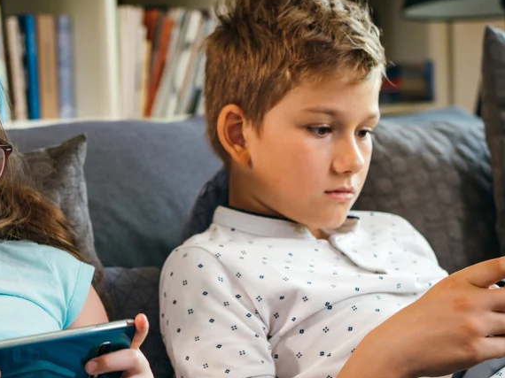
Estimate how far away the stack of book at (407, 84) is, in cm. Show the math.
Endpoints: (382, 82), (434, 82)
Actual size ≈ 16.0 cm
Size in the image = 434 − 382 = 52 px
Focal length ≈ 1020 px
Depth = focal length × actual size / size in the image = 1020 × 16.0 / 52 = 313.8 cm
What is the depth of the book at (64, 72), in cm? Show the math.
Endpoints: (63, 13), (67, 118)
Actual size ≈ 26.0 cm
Size in the image = √((67 − 63)² + (118 − 13)²) = 105 px
Depth = focal length × actual size / size in the image = 1020 × 26.0 / 105 = 252.6 cm
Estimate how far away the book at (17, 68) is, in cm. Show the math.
Endpoints: (12, 15), (20, 120)
Actual size ≈ 25.4 cm
Size in the image = √((20 − 12)² + (120 − 15)²) = 105 px
Depth = focal length × actual size / size in the image = 1020 × 25.4 / 105 = 246.7 cm
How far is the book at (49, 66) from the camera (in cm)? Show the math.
Endpoints: (46, 13), (49, 119)
Actual size ≈ 25.8 cm
Size in the image = √((49 − 46)² + (119 − 13)²) = 106 px
Depth = focal length × actual size / size in the image = 1020 × 25.8 / 106 = 248.3 cm
